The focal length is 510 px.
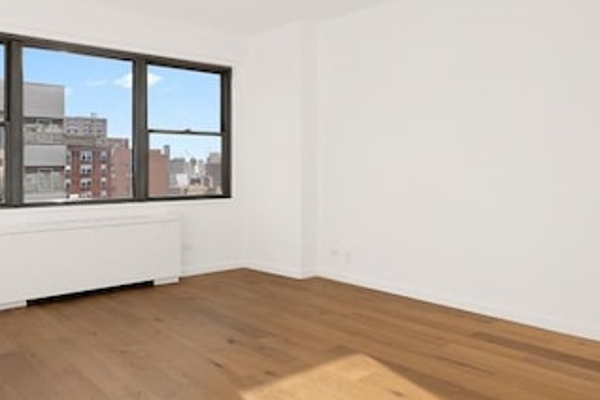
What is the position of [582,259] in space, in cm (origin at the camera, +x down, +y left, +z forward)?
(40, -195, 361)

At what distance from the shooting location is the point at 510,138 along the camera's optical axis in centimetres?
395

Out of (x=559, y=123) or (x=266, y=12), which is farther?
(x=266, y=12)

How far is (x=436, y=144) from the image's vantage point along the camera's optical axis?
4.43m

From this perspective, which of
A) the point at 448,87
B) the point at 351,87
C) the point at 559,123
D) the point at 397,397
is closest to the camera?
the point at 397,397

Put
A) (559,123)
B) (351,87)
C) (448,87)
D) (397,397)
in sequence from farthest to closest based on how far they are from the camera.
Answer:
1. (351,87)
2. (448,87)
3. (559,123)
4. (397,397)

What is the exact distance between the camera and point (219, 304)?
4389mm

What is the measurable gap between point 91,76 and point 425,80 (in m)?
3.18

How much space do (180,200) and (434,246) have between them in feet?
8.80

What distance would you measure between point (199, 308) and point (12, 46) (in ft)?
9.16

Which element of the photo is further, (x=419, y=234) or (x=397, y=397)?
(x=419, y=234)

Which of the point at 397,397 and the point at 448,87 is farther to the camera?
the point at 448,87

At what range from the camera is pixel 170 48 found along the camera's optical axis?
524cm

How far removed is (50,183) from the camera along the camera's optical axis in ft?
15.2

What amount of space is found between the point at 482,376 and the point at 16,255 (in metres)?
3.58

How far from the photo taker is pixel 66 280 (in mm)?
4393

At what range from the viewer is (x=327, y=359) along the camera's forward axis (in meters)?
3.17

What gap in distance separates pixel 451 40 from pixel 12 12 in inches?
147

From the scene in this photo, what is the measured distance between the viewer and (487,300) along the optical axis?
413cm

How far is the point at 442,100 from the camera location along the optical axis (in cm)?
438

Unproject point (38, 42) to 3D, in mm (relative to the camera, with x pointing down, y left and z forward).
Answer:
(-1425, 2354, 4452)

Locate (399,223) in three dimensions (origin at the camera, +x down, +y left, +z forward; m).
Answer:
(0.20, -0.91, 4.77)

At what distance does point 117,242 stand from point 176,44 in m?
2.15
